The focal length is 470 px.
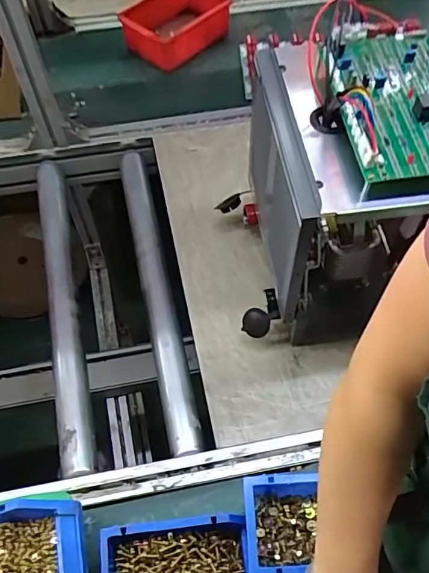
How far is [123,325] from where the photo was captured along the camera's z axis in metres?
1.387

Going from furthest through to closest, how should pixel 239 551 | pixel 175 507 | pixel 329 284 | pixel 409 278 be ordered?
pixel 329 284 > pixel 175 507 > pixel 239 551 > pixel 409 278

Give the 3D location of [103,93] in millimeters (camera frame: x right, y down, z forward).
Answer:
(-203, -324, 1006)

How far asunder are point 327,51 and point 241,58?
20.16 inches

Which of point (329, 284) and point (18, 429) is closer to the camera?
point (329, 284)

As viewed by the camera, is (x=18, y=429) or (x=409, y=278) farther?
(x=18, y=429)

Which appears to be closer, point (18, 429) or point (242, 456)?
point (242, 456)

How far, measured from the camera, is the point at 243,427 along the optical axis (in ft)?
1.999

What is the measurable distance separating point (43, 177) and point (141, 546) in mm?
665

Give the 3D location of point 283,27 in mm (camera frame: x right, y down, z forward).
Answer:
(143, -488, 1133)

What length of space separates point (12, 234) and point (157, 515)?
1.328 m

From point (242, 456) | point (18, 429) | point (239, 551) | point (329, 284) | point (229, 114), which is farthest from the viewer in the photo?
point (18, 429)

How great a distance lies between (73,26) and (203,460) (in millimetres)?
944

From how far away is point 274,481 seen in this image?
47.7cm

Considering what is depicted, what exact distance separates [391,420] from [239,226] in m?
0.552

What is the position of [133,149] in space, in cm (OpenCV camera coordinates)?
(-14.6, -22.0, 95.9)

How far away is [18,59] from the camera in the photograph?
31.99 inches

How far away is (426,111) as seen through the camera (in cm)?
53.2

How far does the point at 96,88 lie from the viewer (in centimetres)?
101.9

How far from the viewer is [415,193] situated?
500 mm

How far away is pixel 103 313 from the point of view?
40.80 inches

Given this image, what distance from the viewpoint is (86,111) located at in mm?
976

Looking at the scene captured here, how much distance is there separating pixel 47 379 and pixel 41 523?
49.2cm
